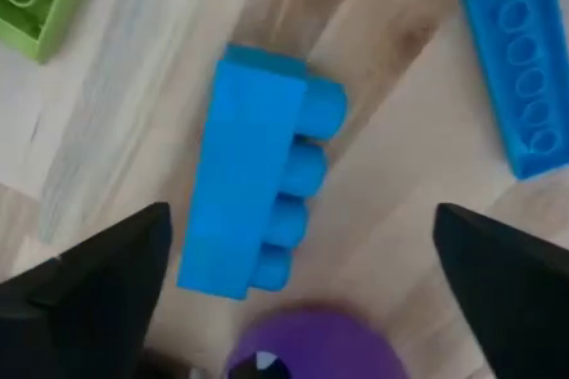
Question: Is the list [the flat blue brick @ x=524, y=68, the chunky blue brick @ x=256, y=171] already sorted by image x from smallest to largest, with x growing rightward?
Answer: no

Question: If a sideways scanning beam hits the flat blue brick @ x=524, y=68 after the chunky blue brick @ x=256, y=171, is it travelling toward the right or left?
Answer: right

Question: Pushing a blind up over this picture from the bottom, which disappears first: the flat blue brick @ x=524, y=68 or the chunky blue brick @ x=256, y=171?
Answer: the chunky blue brick

